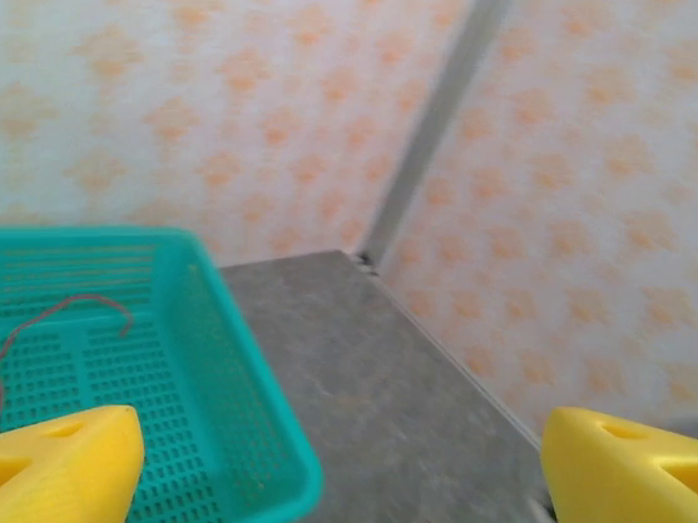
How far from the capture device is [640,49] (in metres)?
0.574

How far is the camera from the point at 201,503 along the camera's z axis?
1.410 feet

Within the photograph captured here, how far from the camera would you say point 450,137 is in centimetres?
77.7

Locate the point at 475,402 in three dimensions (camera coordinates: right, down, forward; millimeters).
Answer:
(171, 190, 675)

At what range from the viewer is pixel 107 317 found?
54.9 centimetres

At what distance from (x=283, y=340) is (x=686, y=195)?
50.4 centimetres

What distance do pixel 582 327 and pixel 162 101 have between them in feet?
1.944

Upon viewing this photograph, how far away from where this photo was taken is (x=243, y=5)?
19.19 inches

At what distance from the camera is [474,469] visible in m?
0.580

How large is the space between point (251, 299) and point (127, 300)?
16.6cm

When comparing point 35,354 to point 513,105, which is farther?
point 513,105

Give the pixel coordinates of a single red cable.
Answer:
[55, 308]

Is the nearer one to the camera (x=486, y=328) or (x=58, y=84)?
(x=58, y=84)

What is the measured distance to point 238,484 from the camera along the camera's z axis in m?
0.440

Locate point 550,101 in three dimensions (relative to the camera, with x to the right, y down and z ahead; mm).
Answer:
(269, -214, 657)

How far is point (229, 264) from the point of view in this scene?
2.355ft

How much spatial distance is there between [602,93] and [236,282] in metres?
0.536

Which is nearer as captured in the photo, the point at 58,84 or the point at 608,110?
the point at 58,84
